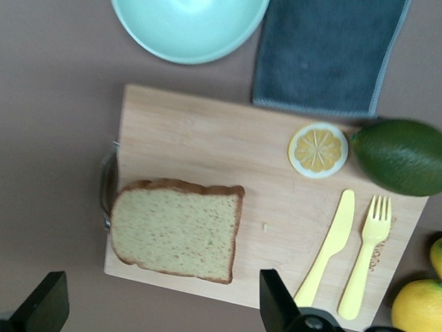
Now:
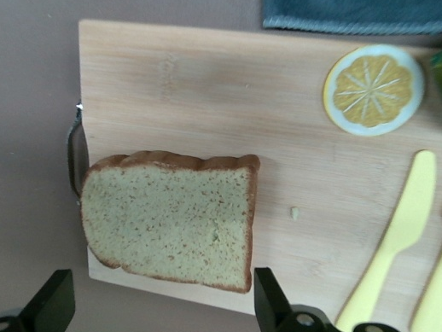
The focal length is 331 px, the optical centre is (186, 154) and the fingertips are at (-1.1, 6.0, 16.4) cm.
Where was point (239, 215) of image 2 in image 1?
[229, 227]
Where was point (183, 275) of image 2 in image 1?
[183, 270]
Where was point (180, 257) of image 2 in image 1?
[183, 256]
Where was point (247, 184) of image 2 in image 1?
[236, 206]
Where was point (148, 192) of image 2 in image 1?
[165, 208]
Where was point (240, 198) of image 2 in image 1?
[230, 215]
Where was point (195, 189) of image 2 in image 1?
[200, 207]
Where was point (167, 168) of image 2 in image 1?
[181, 192]
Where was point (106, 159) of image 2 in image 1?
[134, 182]
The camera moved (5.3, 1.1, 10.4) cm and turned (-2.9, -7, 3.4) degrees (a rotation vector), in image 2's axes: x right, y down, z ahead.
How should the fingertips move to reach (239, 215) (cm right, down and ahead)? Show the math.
Same point in image 1: (229, 227)
Lens distortion: small
Corrected for the turn = (229, 227) rotated by (2.9, 7, -3.4) degrees = (274, 207)
Parallax in x = 274 - 239 = 35 px
Pixels from centre = 274 - 186 = 88 px
Depth = (focal length * move right - pixels from centre * move ahead) / parallax = (331 * 5.3 - 88 * 10.4) / 35 = (1754.3 - 915.2) / 35 = 839.1 / 35 = 24.0 cm
Right of the camera = (x - centre x) * depth / focal length = (239 - 186) * 24.0 / 331 = 3.8 cm
Down from the camera = (y - centre y) * depth / focal length = (215 - 154) * 24.0 / 331 = 4.4 cm
From the fingertips = (right, down, depth) - fingertips = (3.8, 4.4, 24.0) - (-1.1, 6.0, 16.4) = (4.9, -1.6, 7.6) cm
If I closed now, would that point be between the fingertips? no
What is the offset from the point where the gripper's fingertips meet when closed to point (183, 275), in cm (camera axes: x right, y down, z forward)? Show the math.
Same point in image 1: (183, 270)
Lens distortion: small
Corrected for the turn = (183, 270) rotated by (2.9, 7, -3.4) degrees = (230, 251)
Parallax in x = 230 - 183 = 47 px
Pixels from centre = 230 - 186 = 44 px
Depth = (focal length * move right - pixels from centre * move ahead) / parallax = (331 * 5.3 - 44 * 10.4) / 47 = (1754.3 - 457.6) / 47 = 1296.7 / 47 = 27.6 cm
Right of the camera = (x - centre x) * depth / focal length = (183 - 186) * 27.6 / 331 = -0.3 cm
Down from the camera = (y - centre y) * depth / focal length = (275 - 154) * 27.6 / 331 = 10.1 cm
From the fingertips = (right, down, depth) - fingertips = (-0.3, 10.1, 27.6) - (-1.1, 6.0, 16.4) = (0.8, 4.1, 11.2) cm
If I closed now, would that point be between the fingertips? no
